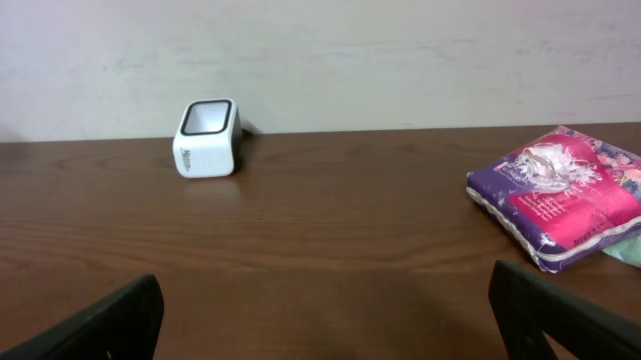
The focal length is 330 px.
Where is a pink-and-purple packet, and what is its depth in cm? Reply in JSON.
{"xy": [557, 190], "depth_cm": 29.5}
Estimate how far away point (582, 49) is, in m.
0.509
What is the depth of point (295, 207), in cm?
41.5
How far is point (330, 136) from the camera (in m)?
0.596
